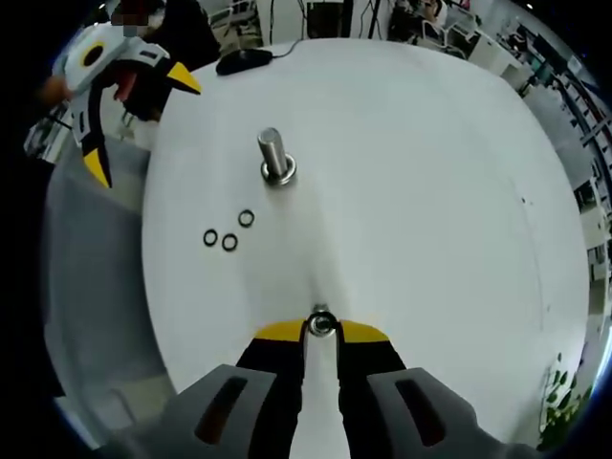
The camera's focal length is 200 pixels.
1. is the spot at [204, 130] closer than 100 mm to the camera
No
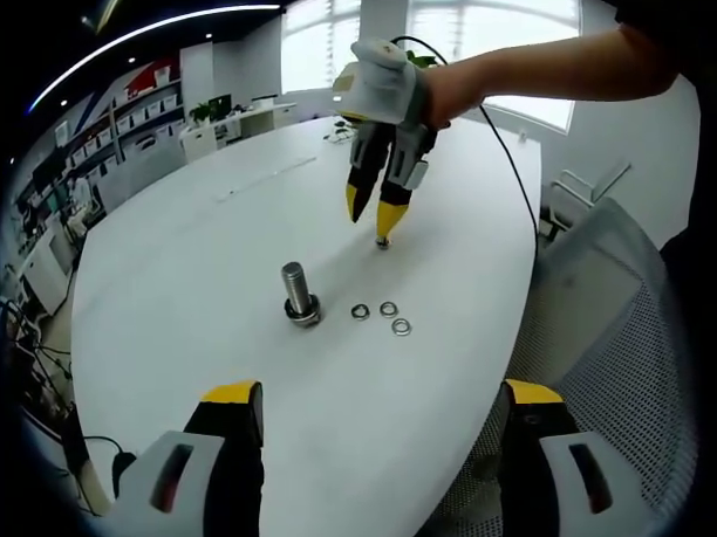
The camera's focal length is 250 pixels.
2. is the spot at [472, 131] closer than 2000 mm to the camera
Yes
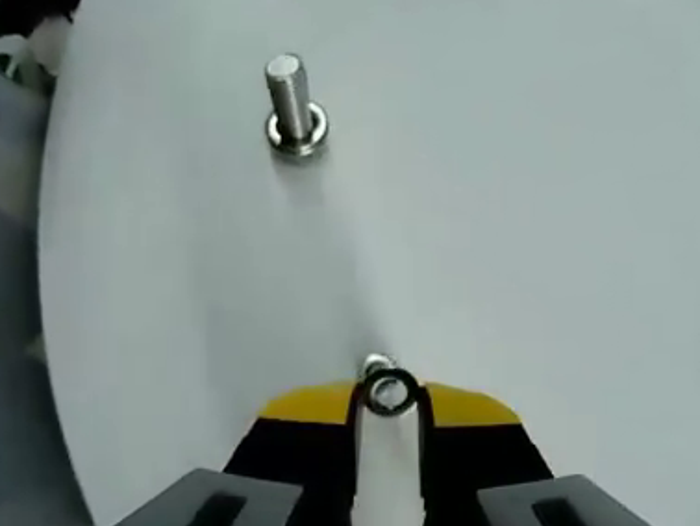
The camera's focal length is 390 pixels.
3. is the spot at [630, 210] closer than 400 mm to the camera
Yes
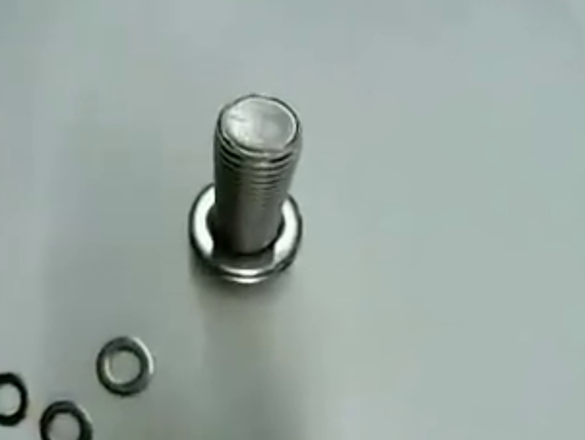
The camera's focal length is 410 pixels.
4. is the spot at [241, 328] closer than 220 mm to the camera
Yes
